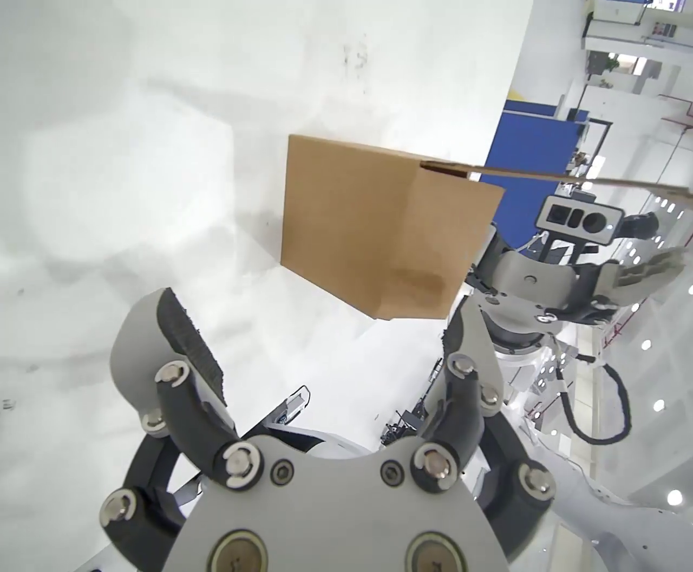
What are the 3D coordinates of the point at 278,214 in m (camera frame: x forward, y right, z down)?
(0.157, -0.036, -0.048)

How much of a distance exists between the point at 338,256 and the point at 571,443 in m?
8.532

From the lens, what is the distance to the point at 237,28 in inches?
3.82

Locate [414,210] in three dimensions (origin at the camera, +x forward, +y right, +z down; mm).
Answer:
(113, 34, -36)

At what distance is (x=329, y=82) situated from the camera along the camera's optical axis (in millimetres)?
143

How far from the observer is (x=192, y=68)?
0.304 feet

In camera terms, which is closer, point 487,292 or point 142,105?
point 142,105

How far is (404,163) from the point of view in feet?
0.348

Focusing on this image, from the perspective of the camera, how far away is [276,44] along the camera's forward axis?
4.40 inches

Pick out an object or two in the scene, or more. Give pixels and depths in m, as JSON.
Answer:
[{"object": "carton", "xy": [368, 238], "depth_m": 0.126}]

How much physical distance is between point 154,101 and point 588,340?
8.276 m

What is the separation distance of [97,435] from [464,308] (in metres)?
0.192

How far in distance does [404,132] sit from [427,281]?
16.3cm

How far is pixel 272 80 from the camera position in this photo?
4.65 inches

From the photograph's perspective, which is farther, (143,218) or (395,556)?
(143,218)

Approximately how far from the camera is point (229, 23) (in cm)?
9.4

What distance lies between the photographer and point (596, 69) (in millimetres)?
4156

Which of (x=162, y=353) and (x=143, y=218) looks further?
(x=143, y=218)
